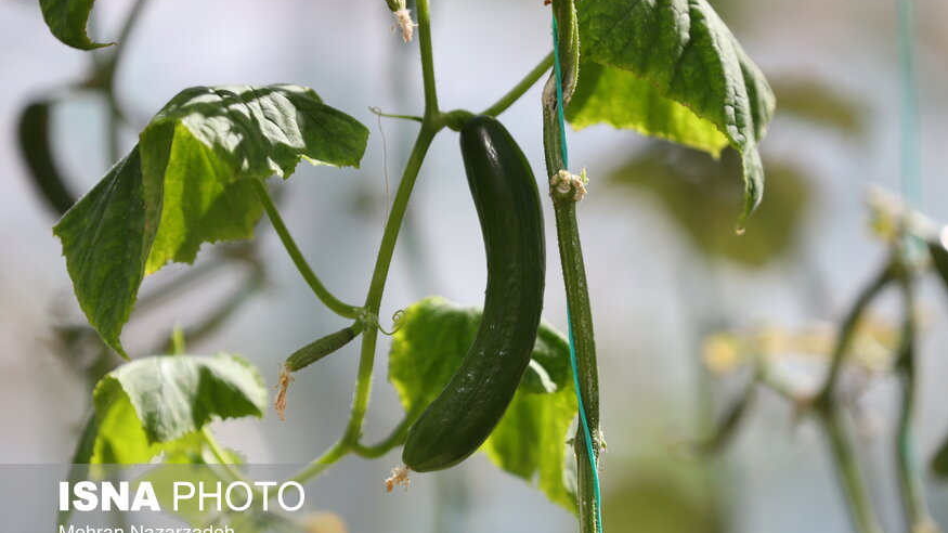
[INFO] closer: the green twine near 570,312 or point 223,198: the green twine near 570,312
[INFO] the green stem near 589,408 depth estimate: 66.3 centimetres
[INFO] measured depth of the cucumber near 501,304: 66.6 centimetres
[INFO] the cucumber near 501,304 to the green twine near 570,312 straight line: 3.1 centimetres
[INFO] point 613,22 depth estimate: 69.6 centimetres
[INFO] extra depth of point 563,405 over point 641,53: 13.6 centimetres
